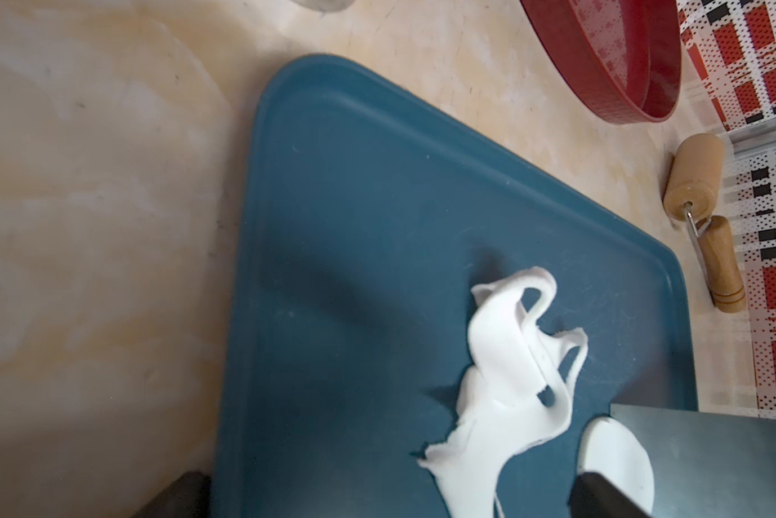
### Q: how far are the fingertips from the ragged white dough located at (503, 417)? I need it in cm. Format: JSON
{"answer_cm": 8.0}

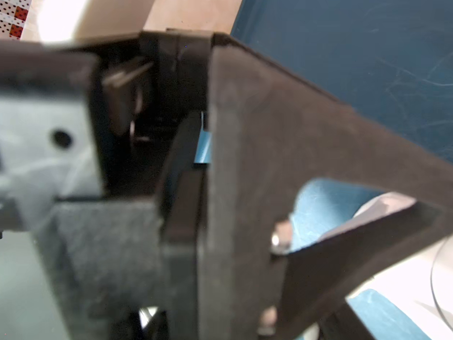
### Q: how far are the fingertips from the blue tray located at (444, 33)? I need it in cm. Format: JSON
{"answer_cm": 16.5}

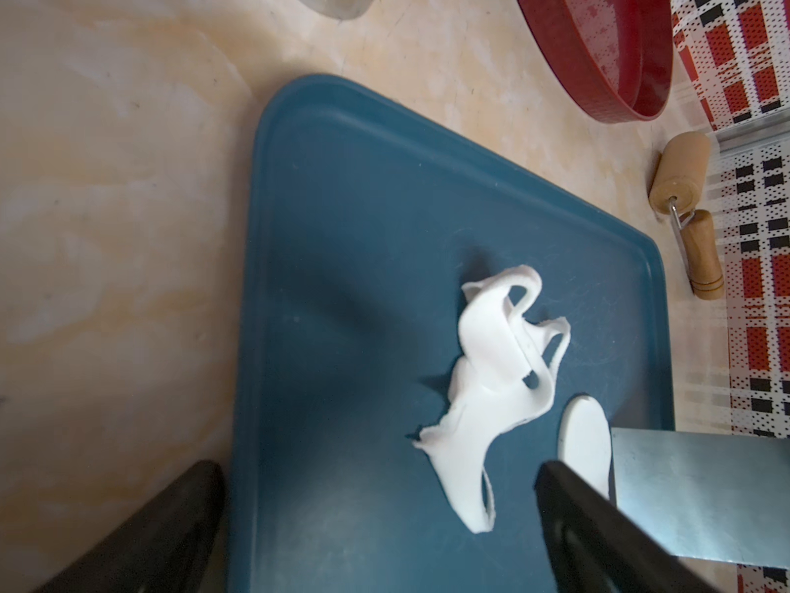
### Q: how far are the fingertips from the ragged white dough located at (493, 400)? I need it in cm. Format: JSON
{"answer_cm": 8.4}

